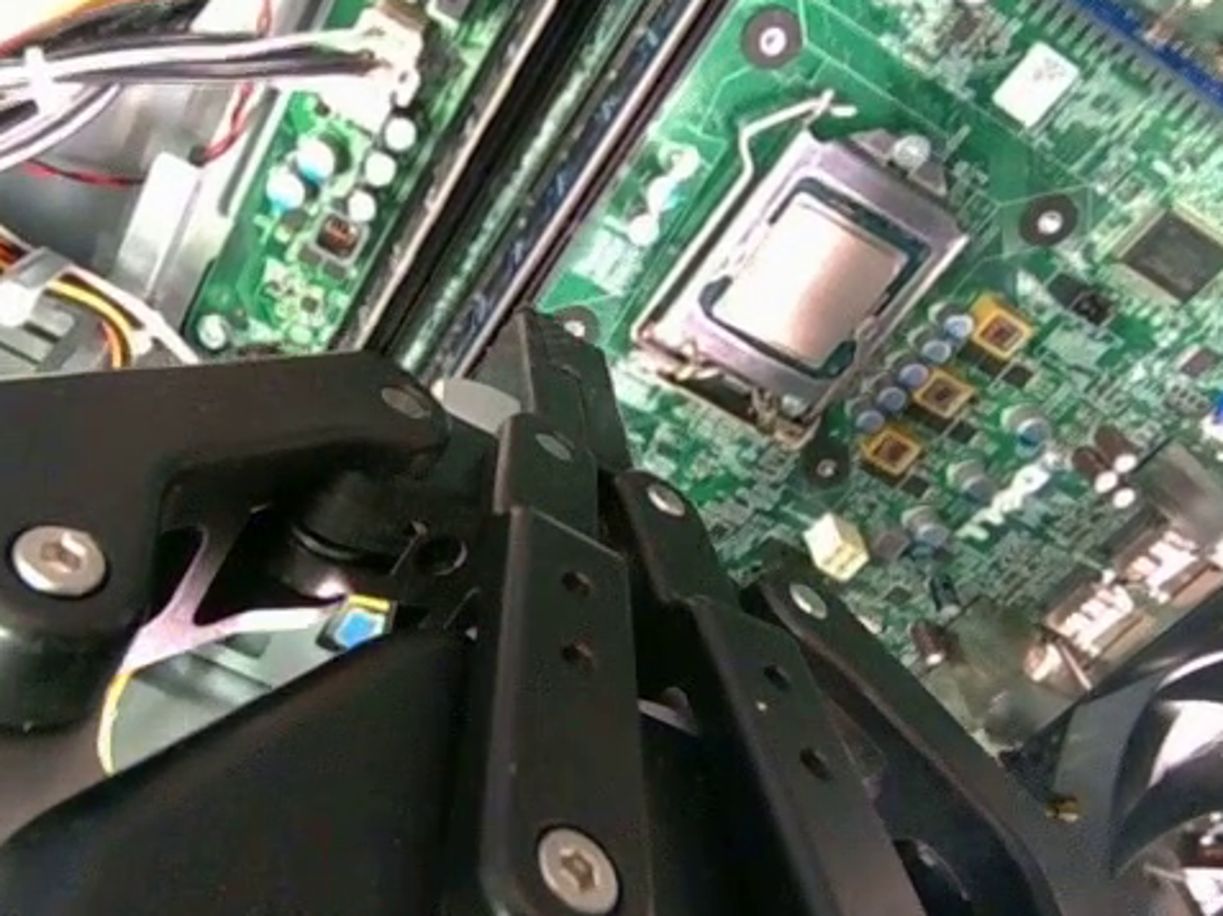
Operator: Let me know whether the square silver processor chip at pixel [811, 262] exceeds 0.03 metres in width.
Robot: Yep
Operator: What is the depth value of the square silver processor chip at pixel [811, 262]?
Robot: Maybe 221 millimetres.
